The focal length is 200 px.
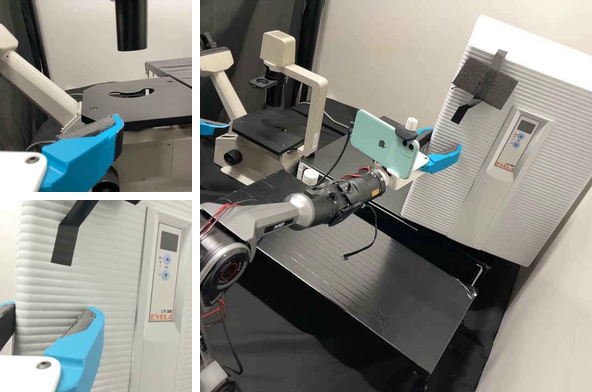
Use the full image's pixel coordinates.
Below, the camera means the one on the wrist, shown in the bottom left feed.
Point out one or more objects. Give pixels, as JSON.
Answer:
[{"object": "ribbed door", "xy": [98, 285]}]

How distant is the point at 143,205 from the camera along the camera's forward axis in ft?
0.407

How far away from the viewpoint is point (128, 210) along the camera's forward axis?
0.392ft

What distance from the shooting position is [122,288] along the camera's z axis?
0.125 metres

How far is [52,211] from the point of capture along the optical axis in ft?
0.336

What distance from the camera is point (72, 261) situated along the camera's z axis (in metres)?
0.110

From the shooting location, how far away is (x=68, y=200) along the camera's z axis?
0.343 feet

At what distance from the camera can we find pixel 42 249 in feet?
0.338

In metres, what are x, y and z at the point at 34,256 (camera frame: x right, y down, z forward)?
(-0.030, -0.020, 0.102)

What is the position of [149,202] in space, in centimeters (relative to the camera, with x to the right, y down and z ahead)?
(3.4, -5.9, 12.6)

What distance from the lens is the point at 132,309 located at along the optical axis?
0.425 feet
